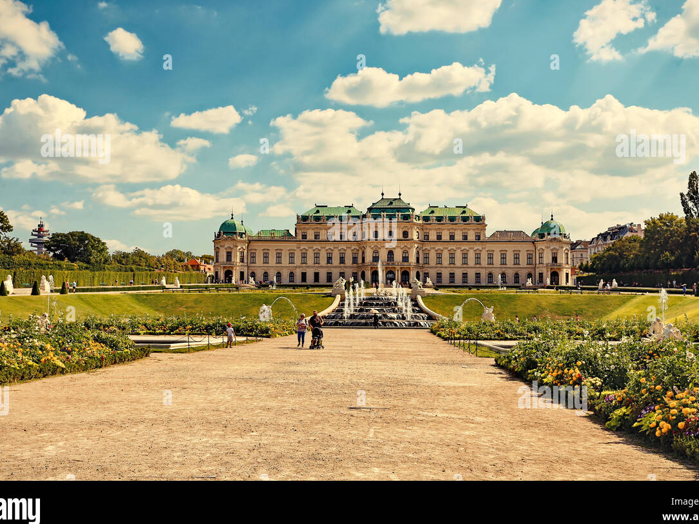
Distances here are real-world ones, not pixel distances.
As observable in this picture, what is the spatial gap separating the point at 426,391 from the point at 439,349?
36.1 ft

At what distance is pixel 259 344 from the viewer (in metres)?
25.6

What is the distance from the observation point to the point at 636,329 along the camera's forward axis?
2543 centimetres

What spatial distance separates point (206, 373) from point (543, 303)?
1634 inches

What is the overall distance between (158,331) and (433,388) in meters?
21.4

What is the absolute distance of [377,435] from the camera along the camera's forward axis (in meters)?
8.49

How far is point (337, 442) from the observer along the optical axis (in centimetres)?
807

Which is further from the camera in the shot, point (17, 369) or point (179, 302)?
point (179, 302)

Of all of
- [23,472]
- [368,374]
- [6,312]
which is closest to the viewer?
[23,472]

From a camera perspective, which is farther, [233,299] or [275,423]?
[233,299]

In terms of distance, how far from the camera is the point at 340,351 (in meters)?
22.2

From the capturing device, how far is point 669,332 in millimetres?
14989

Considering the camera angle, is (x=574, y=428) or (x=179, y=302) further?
(x=179, y=302)

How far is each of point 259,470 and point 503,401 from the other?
6945 millimetres

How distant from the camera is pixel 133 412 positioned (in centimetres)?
1036

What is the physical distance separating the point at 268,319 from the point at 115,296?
24.9 m

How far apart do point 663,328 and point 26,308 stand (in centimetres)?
4287

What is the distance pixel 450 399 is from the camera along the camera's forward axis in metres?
11.8

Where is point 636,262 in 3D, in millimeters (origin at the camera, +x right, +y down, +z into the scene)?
(44161, 162, 78624)

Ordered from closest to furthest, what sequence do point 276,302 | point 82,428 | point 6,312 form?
point 82,428 < point 6,312 < point 276,302

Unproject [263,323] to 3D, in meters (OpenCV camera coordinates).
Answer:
(-5.02, 3.59, 30.33)

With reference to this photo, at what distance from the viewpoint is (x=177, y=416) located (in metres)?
9.93
